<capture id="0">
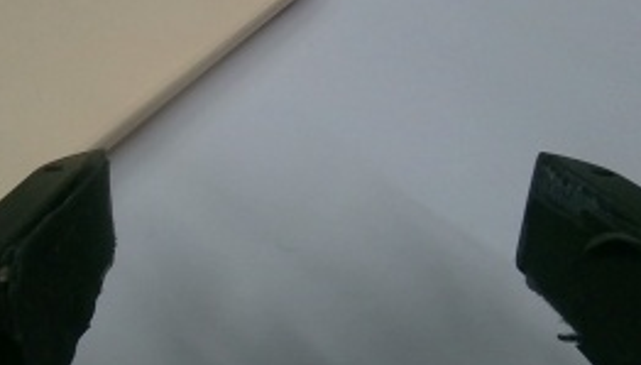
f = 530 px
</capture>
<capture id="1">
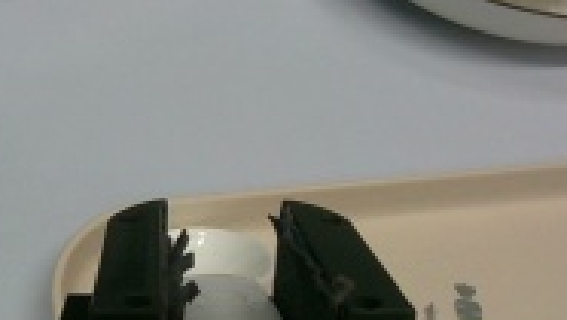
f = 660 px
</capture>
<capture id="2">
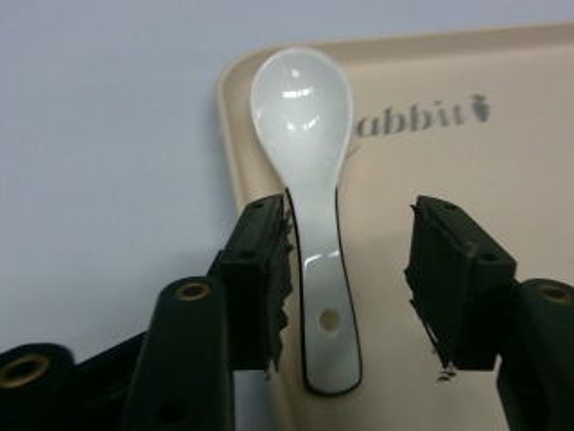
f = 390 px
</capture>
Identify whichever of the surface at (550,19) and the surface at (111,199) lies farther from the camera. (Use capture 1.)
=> The surface at (550,19).
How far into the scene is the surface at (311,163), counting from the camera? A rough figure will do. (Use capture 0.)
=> 18 centimeters.
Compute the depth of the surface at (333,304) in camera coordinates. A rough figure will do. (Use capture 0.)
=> 15 centimeters.
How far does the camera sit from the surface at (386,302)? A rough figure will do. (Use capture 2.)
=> 13 centimeters.
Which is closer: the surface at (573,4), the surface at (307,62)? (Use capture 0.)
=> The surface at (307,62).
